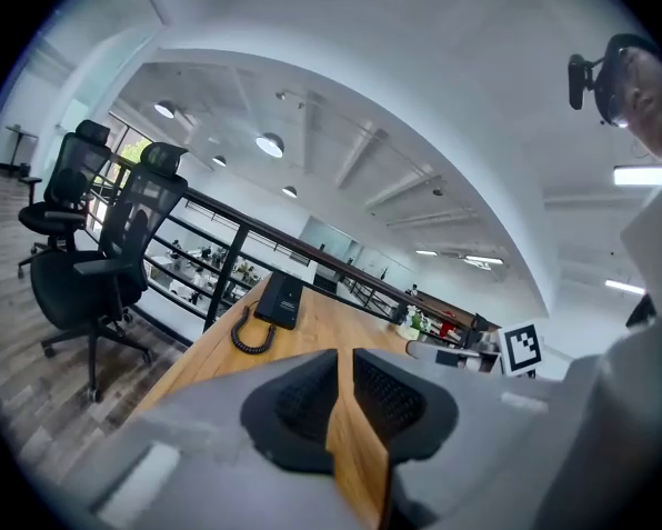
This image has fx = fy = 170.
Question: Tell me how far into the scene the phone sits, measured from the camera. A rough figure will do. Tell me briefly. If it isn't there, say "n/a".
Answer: 0.5 m.

